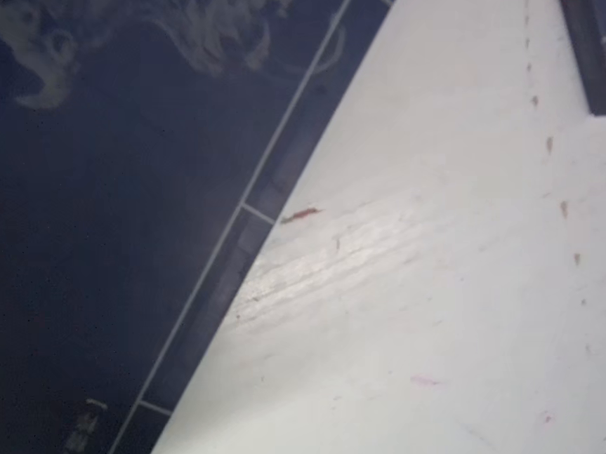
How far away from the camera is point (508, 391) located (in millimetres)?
157

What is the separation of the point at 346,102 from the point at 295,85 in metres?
0.015

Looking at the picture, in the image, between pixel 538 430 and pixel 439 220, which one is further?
pixel 538 430

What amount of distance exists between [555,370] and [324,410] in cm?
7.7

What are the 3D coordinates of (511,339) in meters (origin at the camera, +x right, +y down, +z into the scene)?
(0.061, 0.032, 0.151)

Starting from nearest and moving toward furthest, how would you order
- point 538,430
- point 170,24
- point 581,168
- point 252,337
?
point 170,24
point 252,337
point 581,168
point 538,430

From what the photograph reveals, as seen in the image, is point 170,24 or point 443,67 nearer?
point 170,24

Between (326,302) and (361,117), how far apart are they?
44 mm

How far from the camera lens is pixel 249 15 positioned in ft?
0.320

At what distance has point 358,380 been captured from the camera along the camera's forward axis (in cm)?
13.6

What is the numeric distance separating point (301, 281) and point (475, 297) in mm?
53

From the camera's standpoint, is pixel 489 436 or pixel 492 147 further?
pixel 489 436

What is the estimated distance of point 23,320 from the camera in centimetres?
9.4

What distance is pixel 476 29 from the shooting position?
0.408 ft

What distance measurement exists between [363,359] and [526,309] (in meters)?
0.051

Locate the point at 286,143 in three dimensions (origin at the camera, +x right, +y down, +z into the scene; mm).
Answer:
(-5, -17, 107)

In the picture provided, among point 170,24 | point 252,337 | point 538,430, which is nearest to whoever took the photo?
point 170,24

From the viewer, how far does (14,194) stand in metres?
0.088

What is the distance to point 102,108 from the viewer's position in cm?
9.1

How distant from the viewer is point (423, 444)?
0.492ft

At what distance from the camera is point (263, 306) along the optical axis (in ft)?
0.394

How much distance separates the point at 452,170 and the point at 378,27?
4.0 centimetres

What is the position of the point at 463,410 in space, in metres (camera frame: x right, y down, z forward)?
(0.048, 0.054, 0.152)
